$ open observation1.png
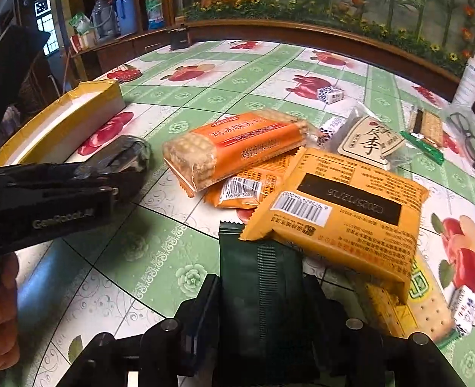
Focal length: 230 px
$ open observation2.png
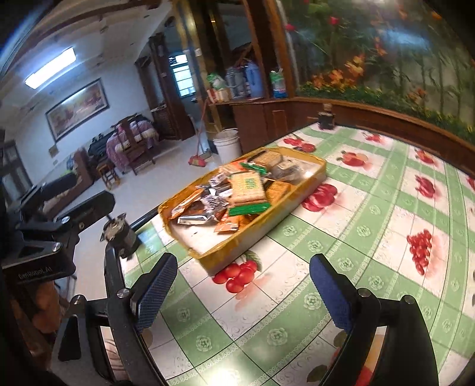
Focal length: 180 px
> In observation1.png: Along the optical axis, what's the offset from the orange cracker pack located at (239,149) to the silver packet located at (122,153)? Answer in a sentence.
The silver packet located at (122,153) sits deeper in the scene than the orange cracker pack located at (239,149), by 0.027 metres.
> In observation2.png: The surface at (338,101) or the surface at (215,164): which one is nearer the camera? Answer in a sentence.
Looking at the surface at (338,101) and the surface at (215,164), the camera sits closer to the surface at (338,101).
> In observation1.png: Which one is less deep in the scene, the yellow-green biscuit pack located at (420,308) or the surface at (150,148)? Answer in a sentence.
Out of the yellow-green biscuit pack located at (420,308) and the surface at (150,148), closest to the camera is the yellow-green biscuit pack located at (420,308).
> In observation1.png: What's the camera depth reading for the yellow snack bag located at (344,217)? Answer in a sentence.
The z-distance from the camera to the yellow snack bag located at (344,217) is 0.107 metres.
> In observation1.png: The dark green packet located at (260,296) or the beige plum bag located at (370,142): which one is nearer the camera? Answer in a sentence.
Between the beige plum bag located at (370,142) and the dark green packet located at (260,296), the nearer to the camera turns out to be the dark green packet.
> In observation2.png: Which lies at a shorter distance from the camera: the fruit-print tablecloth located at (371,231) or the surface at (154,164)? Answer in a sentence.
For the fruit-print tablecloth located at (371,231) versus the surface at (154,164), closer to the camera is the fruit-print tablecloth located at (371,231).
